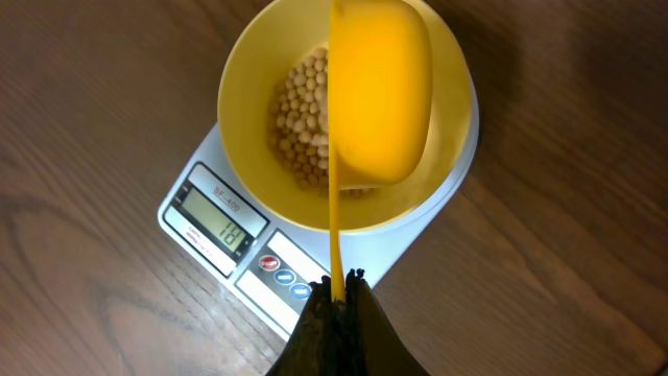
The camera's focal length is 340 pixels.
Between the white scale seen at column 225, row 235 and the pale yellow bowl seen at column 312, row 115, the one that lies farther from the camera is the white scale.
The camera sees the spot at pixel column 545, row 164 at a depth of 22.1 cm.
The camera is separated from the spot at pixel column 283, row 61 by 19.1 cm.
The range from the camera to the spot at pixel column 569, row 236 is 21.9 cm.
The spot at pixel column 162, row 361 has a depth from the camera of 26.6 cm.
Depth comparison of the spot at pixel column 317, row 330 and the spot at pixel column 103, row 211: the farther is the spot at pixel column 103, row 211.
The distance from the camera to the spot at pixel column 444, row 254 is 23.1 cm.
